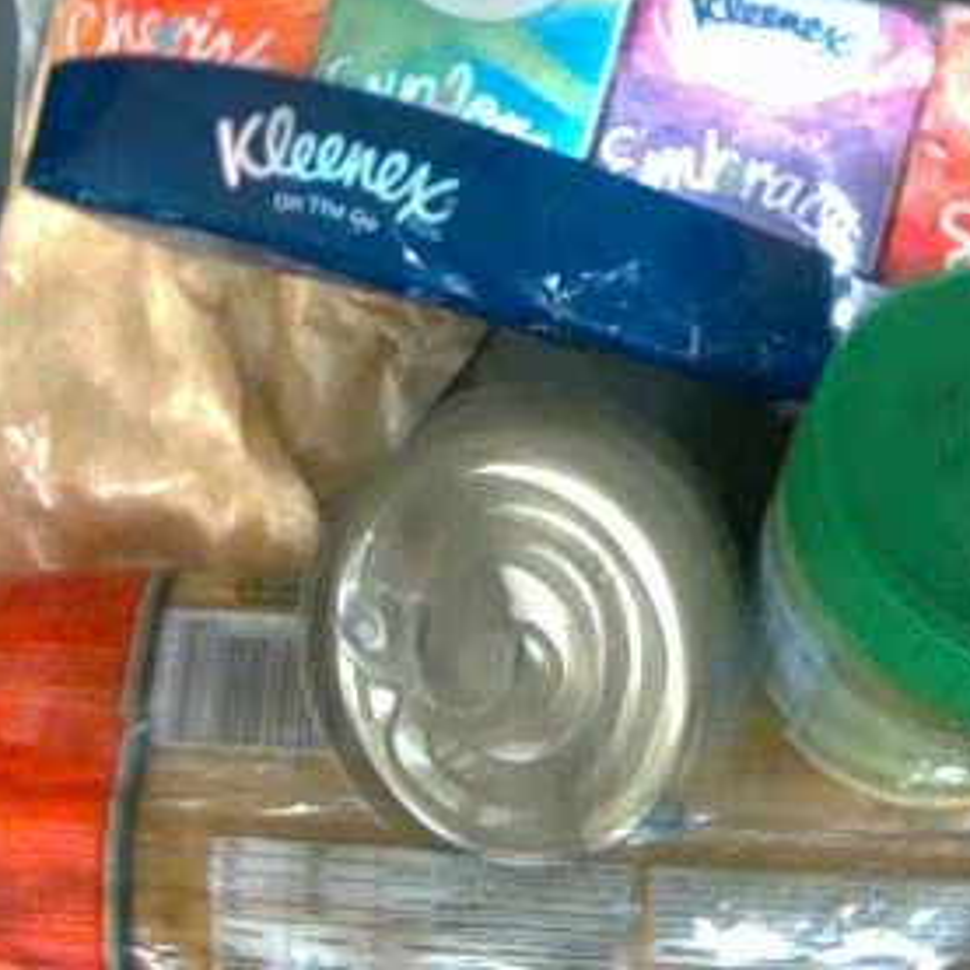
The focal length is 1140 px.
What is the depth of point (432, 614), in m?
0.19
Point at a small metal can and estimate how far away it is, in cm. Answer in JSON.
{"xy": [523, 583], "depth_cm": 18.5}
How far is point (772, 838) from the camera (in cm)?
21.3
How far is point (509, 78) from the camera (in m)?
0.20
